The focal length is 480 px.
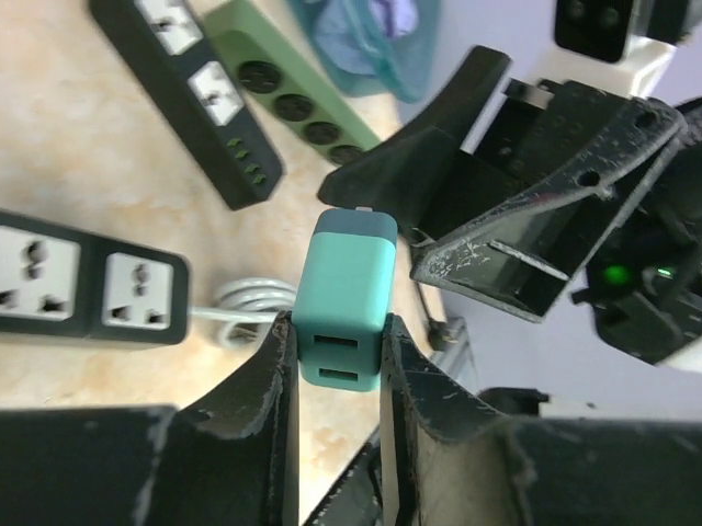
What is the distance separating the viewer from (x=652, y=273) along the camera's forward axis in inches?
11.10

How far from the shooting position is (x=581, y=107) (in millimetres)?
212

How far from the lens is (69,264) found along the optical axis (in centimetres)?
20.2

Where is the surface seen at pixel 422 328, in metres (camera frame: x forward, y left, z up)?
(0.654, -0.099, -0.090)

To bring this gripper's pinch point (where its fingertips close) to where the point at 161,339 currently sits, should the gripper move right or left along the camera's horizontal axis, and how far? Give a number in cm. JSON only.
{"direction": "left", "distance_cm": 9.2}

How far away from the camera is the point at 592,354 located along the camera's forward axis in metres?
0.747

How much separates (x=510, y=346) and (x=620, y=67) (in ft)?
2.095

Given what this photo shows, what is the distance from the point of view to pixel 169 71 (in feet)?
0.928

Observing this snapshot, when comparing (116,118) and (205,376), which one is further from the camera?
(205,376)

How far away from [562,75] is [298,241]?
25.0cm

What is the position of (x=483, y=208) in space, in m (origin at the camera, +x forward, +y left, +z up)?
(0.239, -0.066, 0.027)

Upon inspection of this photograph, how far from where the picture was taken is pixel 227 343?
31.9cm

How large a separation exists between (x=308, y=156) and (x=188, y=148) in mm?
161

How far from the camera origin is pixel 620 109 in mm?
195

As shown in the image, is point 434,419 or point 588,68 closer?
point 434,419

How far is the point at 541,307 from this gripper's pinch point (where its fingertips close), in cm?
10.5

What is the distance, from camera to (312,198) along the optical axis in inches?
17.88

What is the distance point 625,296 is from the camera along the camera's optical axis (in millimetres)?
287

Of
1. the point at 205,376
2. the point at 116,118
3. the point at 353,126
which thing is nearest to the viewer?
the point at 116,118

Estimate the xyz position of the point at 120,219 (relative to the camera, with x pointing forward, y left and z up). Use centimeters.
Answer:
(26.7, 13.1, 2.5)

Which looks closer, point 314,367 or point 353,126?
point 314,367

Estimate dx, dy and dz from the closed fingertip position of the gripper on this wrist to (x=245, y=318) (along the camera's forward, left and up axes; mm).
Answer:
(147, 64, -15)

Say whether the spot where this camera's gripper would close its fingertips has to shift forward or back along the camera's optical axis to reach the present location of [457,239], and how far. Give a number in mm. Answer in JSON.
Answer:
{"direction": "forward", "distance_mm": 27}

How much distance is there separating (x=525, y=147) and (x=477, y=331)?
62.7 centimetres

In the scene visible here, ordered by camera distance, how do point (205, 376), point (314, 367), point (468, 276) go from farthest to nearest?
point (205, 376) → point (468, 276) → point (314, 367)

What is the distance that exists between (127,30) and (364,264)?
232 millimetres

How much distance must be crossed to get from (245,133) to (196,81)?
0.048 meters
